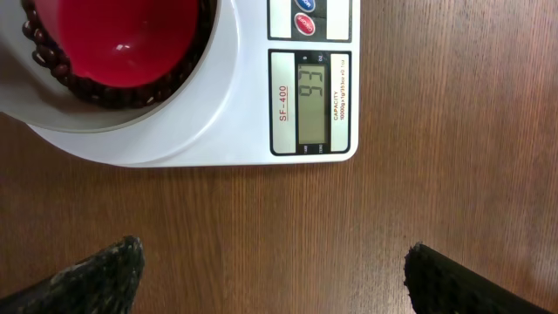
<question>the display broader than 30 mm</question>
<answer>No</answer>
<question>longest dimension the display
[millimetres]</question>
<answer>52</answer>
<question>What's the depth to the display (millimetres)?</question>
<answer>192</answer>
